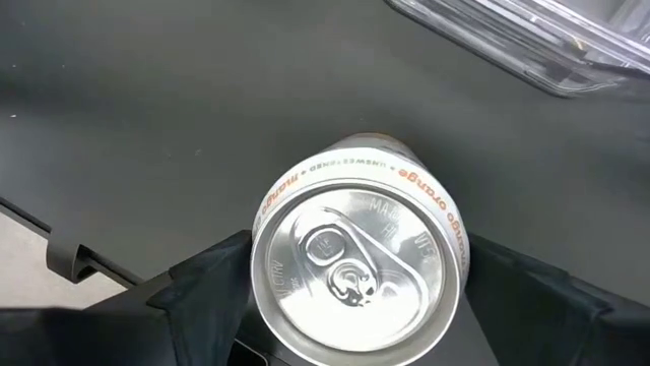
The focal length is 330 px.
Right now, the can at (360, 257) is 1.9 cm from the gripper tips.
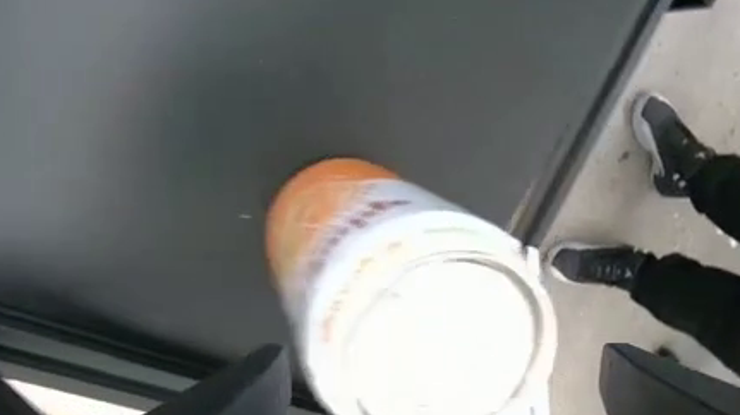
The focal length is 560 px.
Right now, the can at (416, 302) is 2.4 cm from the gripper tips.
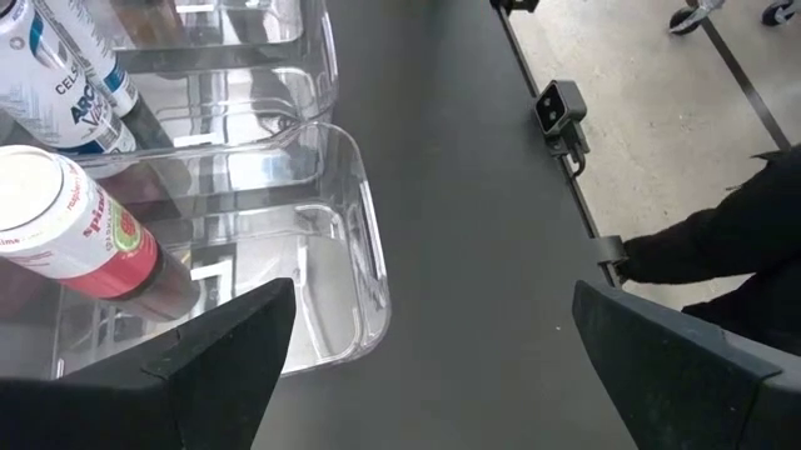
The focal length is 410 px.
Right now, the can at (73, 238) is 23.9 cm from the gripper tips.
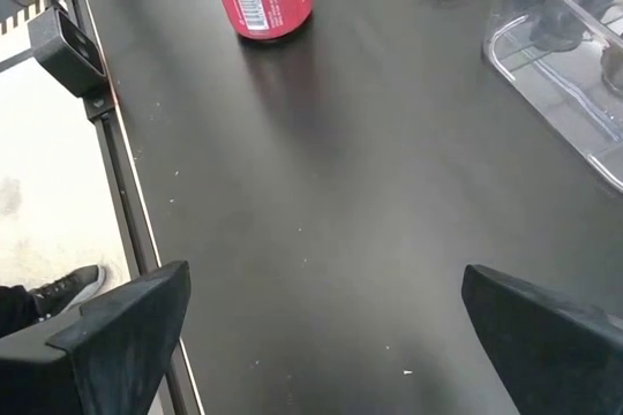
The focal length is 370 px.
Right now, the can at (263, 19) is 22.2 cm from the gripper tips.
